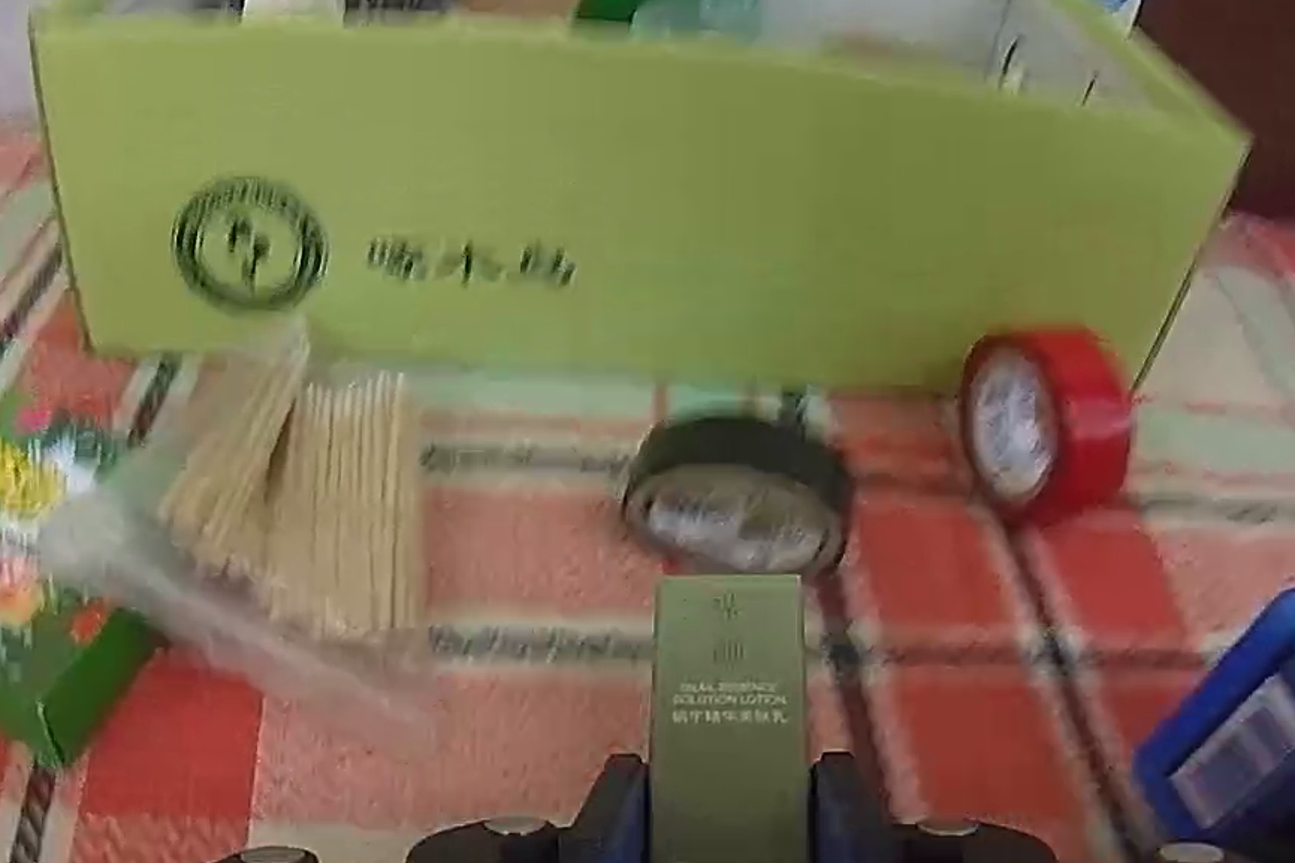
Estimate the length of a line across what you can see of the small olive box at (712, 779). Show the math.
Real size ≈ 1.9 cm
Edges: (651, 779), (808, 779)
Size in pixels = 808 − 651 = 157 px
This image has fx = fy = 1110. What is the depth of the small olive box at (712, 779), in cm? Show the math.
Distance from the camera = focal length × real size ÷ size in pixels = 1110 × 1.9 ÷ 157 = 13.4 cm
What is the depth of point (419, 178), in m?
0.221
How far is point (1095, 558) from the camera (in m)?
0.261
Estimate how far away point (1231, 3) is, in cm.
37.3
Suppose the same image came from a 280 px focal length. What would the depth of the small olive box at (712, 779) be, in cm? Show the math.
Distance from the camera = focal length × real size ÷ size in pixels = 280 × 1.9 ÷ 157 = 3.4 cm
